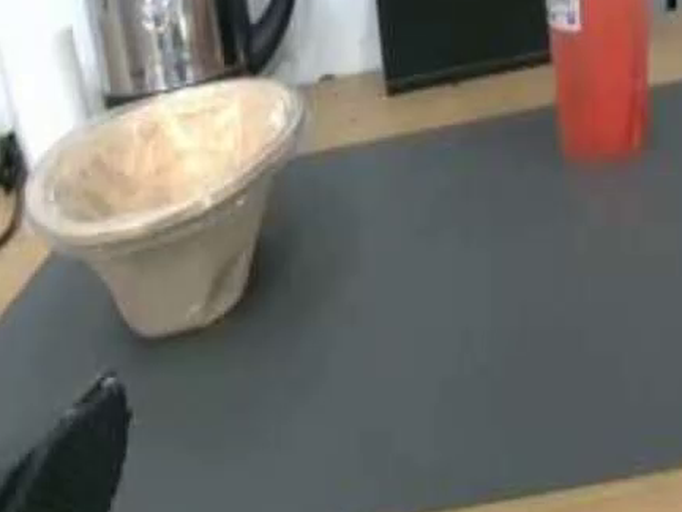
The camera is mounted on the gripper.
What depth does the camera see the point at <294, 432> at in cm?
Close to 31.9 centimeters.
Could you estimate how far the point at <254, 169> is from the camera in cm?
It's roughly 37.0 centimeters from the lens.
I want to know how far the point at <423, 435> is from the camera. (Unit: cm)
It's 30.0 centimeters away.
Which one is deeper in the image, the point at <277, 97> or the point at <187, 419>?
The point at <277, 97> is further.
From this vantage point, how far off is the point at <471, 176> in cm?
It's roughly 52.6 centimeters from the lens.
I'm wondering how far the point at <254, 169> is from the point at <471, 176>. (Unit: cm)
Looks like 20.2 centimeters.
